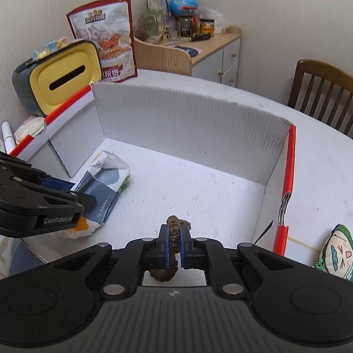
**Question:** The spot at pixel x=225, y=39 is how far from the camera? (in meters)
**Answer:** 0.680 m.

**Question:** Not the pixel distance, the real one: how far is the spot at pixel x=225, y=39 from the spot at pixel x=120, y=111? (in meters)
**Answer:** 0.679 m.

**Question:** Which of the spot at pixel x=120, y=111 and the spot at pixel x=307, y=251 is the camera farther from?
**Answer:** The spot at pixel x=120, y=111.

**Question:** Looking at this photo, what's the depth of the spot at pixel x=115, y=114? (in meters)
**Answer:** 0.284 m.

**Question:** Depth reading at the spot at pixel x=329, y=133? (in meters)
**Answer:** 0.339 m.

